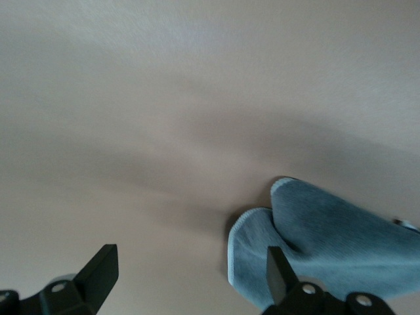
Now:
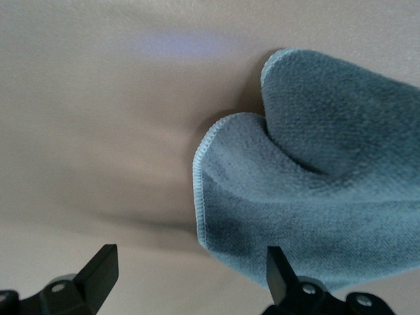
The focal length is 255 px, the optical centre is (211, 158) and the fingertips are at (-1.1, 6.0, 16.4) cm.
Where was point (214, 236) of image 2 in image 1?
[238, 278]
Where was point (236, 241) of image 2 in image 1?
[251, 281]
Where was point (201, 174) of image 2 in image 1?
[233, 240]
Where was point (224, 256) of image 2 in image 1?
[243, 290]
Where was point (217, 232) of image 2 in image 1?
[240, 275]
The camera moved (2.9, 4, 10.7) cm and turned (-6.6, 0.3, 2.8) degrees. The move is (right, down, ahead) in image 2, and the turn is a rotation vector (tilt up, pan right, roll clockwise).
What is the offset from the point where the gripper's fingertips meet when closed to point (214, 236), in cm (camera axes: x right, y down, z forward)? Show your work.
In image 1: (238, 278)
Lens distortion: small
Without the rotation = (238, 278) rotated by (6.6, -0.3, -2.8) degrees = (240, 242)
Parallax in x = 240 - 214 = 26 px
Pixels from centre = 240 - 211 = 29 px
Depth = (focal length · move right - pixels from centre · move ahead) / parallax = (255 · 2.9 - 29 · 10.7) / 26 = (739.5 - 310.3) / 26 = 429.2 / 26 = 16.5 cm
Right of the camera = (x - centre x) · depth / focal length = (214 - 211) · 16.5 / 255 = 0.2 cm
Down from the camera = (y - centre y) · depth / focal length = (236 - 158) · 16.5 / 255 = 5.0 cm
Offset = (right, down, depth) - fingertips = (0.2, 5.0, 16.5) - (-1.1, 6.0, 16.4) = (1.3, -1.0, 0.1) cm
Between the fingers? yes
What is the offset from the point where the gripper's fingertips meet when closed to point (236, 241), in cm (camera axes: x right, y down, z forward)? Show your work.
In image 1: (251, 281)
Lens distortion: small
Without the rotation = (251, 281) rotated by (6.6, -0.3, -2.8) degrees = (253, 245)
Parallax in x = 253 - 236 = 17 px
Pixels from centre = 253 - 211 = 42 px
Depth = (focal length · move right - pixels from centre · move ahead) / parallax = (255 · 2.9 - 42 · 10.7) / 17 = (739.5 - 449.4) / 17 = 290.1 / 17 = 17.1 cm
Right of the camera = (x - centre x) · depth / focal length = (236 - 211) · 17.1 / 255 = 1.7 cm
Down from the camera = (y - centre y) · depth / focal length = (241 - 158) · 17.1 / 255 = 5.6 cm
Offset = (right, down, depth) - fingertips = (1.7, 5.6, 17.1) - (-1.1, 6.0, 16.4) = (2.8, -0.4, 0.7) cm
Between the fingers? maybe
